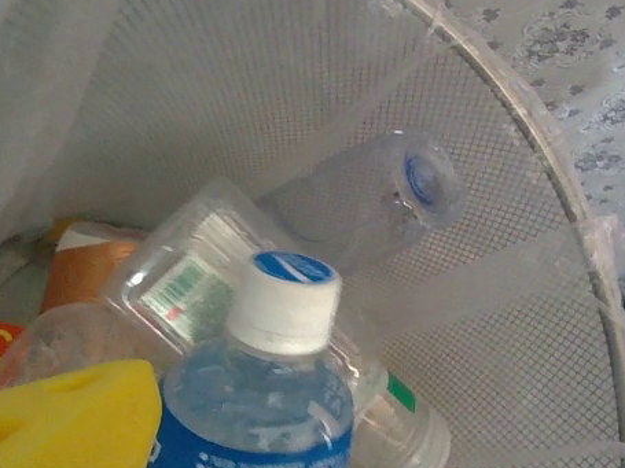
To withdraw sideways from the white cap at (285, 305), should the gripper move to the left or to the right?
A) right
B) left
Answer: A
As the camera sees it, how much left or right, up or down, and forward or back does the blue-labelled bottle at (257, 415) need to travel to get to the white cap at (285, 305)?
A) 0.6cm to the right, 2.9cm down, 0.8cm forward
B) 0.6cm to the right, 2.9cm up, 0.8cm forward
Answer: B
